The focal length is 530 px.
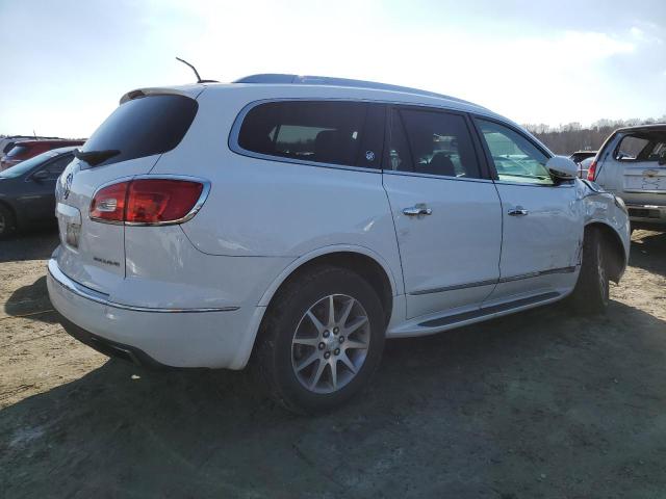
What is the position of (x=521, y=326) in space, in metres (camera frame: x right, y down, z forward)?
(1.57, 0.65, 4.42)

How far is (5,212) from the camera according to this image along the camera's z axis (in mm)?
8242

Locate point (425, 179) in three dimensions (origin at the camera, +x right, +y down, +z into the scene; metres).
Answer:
(0.56, -0.42, 3.20)

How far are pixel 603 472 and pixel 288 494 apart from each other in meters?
1.43

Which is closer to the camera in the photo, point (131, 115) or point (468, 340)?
point (131, 115)

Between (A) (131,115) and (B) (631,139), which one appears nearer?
(A) (131,115)

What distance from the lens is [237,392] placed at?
124 inches

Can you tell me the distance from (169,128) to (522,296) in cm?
280

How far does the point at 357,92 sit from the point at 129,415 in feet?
7.32

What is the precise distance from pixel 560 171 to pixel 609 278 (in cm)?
146

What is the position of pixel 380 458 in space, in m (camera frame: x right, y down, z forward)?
(0.22, 1.00, 2.52)

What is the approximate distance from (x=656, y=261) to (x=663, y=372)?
4248 millimetres

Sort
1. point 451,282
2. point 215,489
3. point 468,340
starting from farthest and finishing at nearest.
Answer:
point 468,340, point 451,282, point 215,489

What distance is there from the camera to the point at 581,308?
15.1 feet

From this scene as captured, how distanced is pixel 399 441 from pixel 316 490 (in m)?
0.56

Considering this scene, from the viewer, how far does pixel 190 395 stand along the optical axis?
3.11m

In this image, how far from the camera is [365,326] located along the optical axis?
118 inches

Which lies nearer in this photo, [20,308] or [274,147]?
[274,147]

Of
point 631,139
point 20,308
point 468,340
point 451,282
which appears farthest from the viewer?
point 631,139

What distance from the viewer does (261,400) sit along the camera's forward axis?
3.05 metres

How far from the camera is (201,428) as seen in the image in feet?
9.06

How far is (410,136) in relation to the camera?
10.7 ft

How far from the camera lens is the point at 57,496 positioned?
7.32 feet
